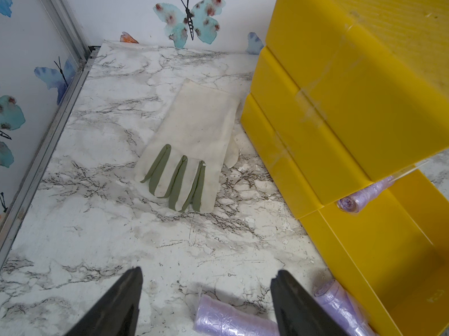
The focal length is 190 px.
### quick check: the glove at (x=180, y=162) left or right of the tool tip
left

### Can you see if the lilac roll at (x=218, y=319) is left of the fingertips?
nope

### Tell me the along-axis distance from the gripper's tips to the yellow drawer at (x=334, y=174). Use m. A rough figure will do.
0.12 meters

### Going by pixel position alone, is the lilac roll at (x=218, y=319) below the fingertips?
yep

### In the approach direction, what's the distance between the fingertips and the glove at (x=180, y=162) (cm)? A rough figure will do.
24 centimeters

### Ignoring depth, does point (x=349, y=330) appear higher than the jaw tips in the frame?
nope

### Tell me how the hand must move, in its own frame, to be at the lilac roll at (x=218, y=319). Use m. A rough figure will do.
right by 0.02 meters / down by 0.17 meters / forward by 0.07 meters

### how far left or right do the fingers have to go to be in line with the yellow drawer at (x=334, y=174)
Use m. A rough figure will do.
right by 0.14 meters

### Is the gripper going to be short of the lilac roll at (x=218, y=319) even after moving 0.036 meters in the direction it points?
yep

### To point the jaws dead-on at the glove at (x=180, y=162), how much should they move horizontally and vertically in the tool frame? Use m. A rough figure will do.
left by 0.04 meters / down by 0.05 meters

